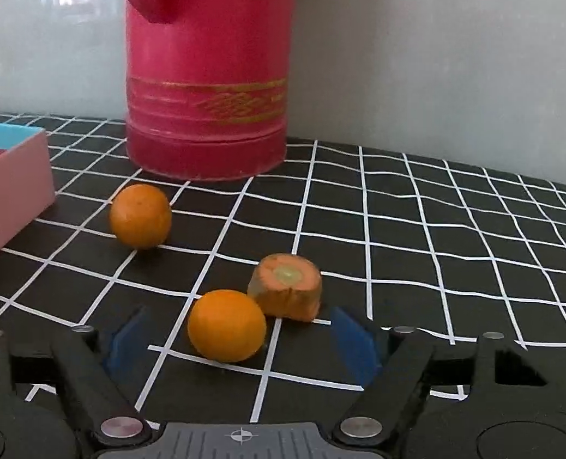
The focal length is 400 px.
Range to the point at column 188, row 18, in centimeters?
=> about 25.2 cm
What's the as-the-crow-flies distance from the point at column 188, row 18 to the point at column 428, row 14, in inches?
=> about 9.9 in
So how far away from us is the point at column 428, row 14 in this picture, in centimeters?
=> about 35.5 cm
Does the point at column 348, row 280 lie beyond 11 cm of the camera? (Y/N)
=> Y
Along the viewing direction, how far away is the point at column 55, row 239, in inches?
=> about 9.0 in
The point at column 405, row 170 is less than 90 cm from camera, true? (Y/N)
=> Y
